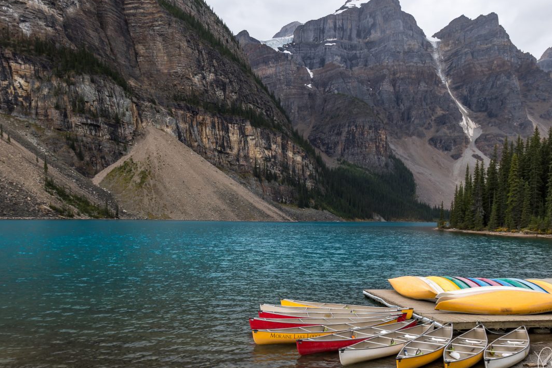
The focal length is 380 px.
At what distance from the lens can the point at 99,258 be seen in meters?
47.1

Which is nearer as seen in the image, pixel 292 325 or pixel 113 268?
pixel 292 325

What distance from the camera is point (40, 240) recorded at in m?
61.2

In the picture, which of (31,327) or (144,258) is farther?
(144,258)

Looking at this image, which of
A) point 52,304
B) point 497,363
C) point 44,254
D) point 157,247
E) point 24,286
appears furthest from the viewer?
point 157,247

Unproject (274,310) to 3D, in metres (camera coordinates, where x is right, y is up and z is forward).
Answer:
(-0.07, -7.43, 22.37)

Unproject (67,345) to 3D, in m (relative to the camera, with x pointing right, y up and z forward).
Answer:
(-10.06, -7.82, 18.55)

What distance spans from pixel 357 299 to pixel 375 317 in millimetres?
7636

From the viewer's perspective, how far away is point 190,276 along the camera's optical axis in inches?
1458

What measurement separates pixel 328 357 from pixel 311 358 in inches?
33.2

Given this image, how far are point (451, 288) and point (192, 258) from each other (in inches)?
1290

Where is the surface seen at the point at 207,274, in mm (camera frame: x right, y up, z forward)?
(-6902, -9088, 38308)

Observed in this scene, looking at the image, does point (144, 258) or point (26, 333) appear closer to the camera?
point (26, 333)

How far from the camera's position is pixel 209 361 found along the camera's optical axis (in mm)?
17109

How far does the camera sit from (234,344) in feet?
63.4

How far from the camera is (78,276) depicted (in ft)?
116

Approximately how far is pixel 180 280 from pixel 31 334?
15.4m

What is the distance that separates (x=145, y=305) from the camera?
26087mm

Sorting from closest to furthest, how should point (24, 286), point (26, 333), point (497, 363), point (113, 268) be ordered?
point (497, 363) → point (26, 333) → point (24, 286) → point (113, 268)

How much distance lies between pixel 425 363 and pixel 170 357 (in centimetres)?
1139

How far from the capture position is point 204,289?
31577 mm

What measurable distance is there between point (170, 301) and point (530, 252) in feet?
200

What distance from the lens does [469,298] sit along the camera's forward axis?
78.9ft
